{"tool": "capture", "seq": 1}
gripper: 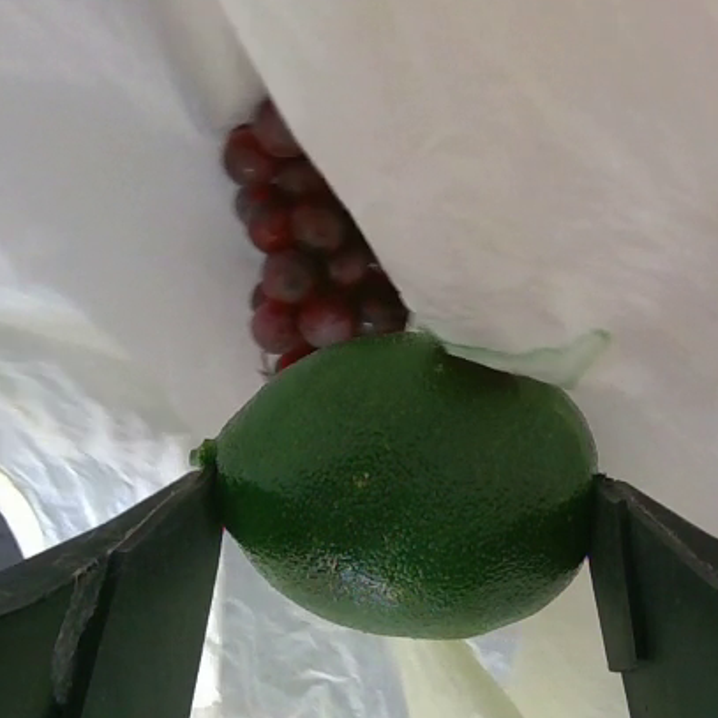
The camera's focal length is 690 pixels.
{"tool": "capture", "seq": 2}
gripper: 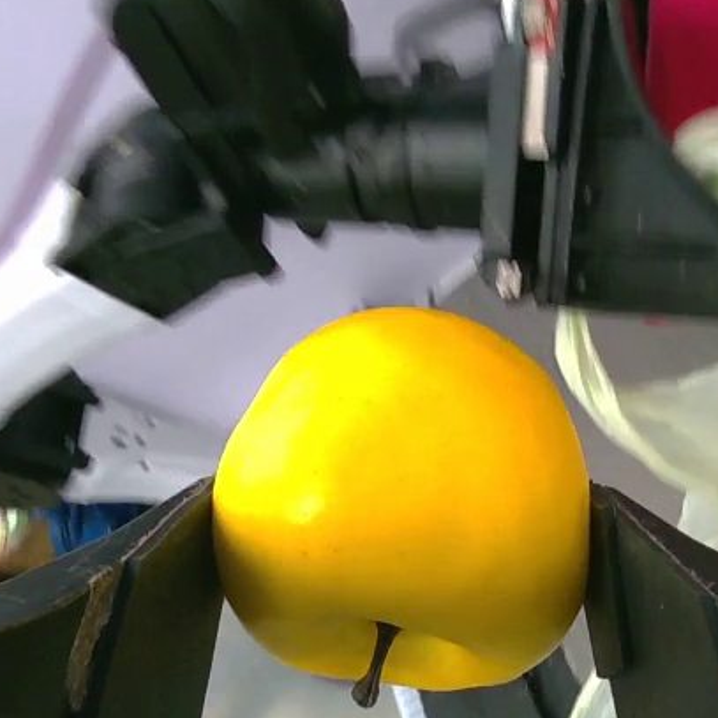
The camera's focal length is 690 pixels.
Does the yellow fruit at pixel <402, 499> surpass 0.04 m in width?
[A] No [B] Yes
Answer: [B] Yes
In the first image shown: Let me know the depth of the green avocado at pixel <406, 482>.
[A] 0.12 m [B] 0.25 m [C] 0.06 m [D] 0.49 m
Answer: [A] 0.12 m
